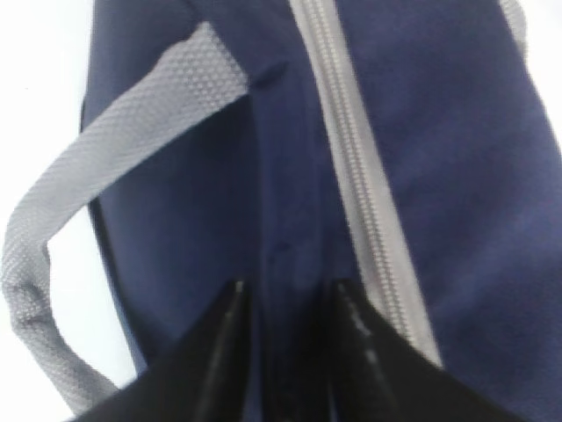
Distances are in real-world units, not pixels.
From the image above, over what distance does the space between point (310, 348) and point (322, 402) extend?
0.57 inches

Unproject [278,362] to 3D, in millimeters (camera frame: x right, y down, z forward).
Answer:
(-1, 38, 100)

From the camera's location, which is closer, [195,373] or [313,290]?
[195,373]

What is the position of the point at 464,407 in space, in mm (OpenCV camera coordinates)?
(27, 31, 63)

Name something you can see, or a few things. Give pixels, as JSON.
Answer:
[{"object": "zipper", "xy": [351, 149]}]

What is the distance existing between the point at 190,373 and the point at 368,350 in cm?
3.3

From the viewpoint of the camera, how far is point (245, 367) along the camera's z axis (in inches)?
4.28

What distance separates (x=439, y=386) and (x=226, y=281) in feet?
0.215

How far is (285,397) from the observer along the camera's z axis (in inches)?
4.02

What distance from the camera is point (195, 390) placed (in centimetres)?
6.8

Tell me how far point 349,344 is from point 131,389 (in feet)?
0.142

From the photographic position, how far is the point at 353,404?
87mm

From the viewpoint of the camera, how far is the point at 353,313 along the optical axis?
0.095m

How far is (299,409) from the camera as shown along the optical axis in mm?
104

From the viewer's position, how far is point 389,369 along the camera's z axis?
75 millimetres

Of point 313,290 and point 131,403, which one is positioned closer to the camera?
point 131,403

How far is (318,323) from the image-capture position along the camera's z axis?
0.349 feet
